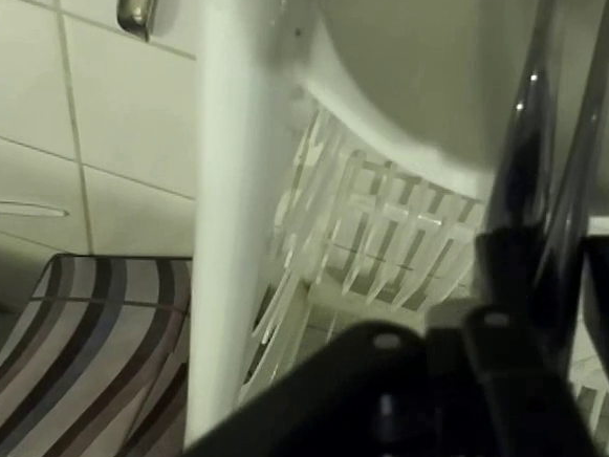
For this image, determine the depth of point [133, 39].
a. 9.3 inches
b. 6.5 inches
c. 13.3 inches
c
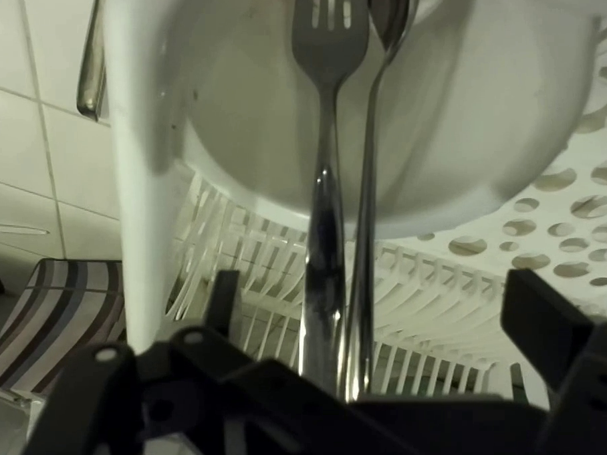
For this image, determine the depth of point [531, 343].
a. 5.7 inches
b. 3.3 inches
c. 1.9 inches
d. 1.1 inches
a
